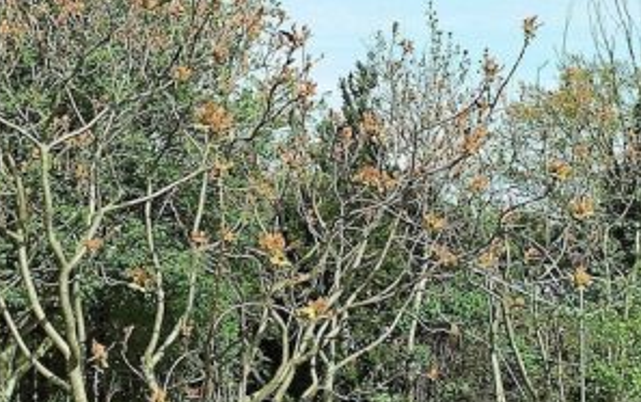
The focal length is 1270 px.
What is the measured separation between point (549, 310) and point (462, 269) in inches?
154

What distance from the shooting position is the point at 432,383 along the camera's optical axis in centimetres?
1748

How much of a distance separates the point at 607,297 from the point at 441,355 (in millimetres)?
4009

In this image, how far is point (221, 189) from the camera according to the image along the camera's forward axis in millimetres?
8879

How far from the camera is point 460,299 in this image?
664 inches

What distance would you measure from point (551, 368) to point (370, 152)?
11.5 ft

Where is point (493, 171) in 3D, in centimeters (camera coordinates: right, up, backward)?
(174, 30, -1300)

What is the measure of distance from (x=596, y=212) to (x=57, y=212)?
232 inches

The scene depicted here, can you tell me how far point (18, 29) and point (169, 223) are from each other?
5.81 metres

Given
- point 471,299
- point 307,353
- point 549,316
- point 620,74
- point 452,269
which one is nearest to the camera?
point 307,353

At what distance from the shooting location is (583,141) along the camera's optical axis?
1616 centimetres

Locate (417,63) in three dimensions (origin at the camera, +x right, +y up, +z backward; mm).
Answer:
(1014, 1441, -13416)

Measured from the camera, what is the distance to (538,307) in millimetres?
14107

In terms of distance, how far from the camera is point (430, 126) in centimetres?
864

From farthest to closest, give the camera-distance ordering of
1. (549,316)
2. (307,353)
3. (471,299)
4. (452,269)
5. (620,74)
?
(620,74)
(471,299)
(549,316)
(452,269)
(307,353)

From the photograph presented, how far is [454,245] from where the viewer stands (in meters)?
12.3

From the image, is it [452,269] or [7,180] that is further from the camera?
[452,269]

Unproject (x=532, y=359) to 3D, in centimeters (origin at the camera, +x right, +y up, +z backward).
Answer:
(247, -186, -1513)

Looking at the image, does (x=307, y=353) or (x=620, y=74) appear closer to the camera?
(x=307, y=353)

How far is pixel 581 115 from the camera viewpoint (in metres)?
15.8

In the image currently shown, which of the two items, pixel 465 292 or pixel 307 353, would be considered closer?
pixel 307 353

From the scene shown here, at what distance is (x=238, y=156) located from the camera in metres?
10.3

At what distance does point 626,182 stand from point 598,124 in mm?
783
